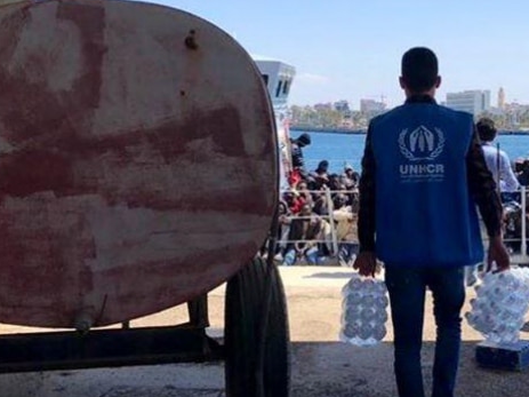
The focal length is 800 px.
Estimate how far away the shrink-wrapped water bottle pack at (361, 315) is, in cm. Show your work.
Opposite edges: (363, 276), (363, 347)
True size ~ 39.2 cm
Size in the image = 347 - 276 = 71 px
Distance from the camera = focal length * true size / size in the image = 800 * 39.2 / 71 = 441.7 cm
